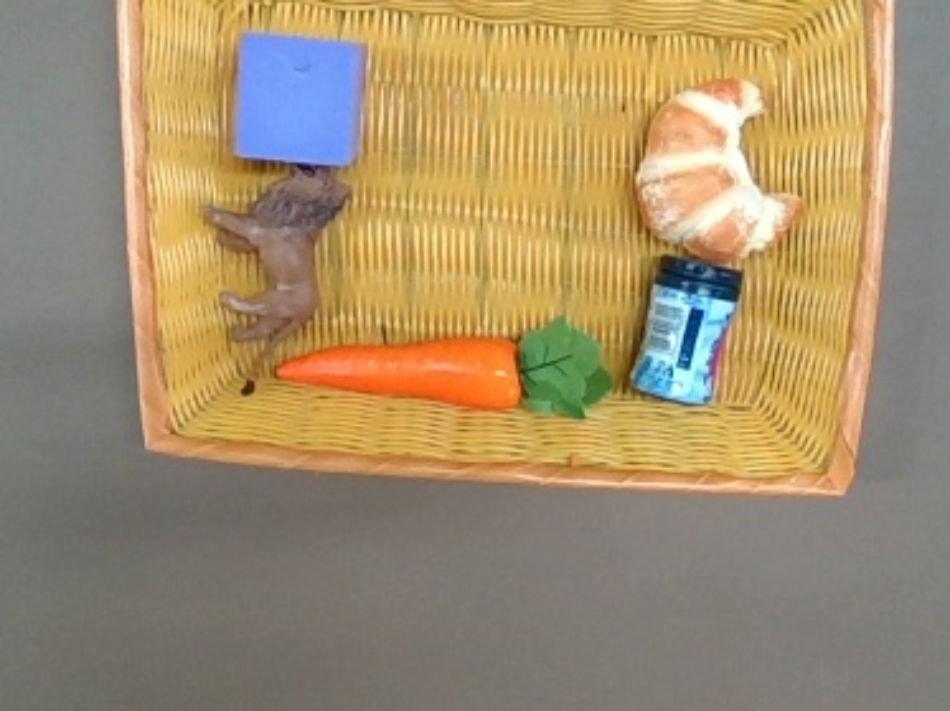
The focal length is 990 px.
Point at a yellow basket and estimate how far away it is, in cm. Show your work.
Pixel: (527, 46)
Edge pixels: (128, 182), (882, 224)
Size in the image = sqrt((882 - 128)^2 + (224 - 182)^2) = 755 px
Actual size: about 39.4 cm
Distance = focal length * actual size / size in the image = 990 * 39.4 / 755 = 51.7 cm
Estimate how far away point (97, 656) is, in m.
0.63
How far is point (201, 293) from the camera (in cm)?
55.6
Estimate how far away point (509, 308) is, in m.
0.58
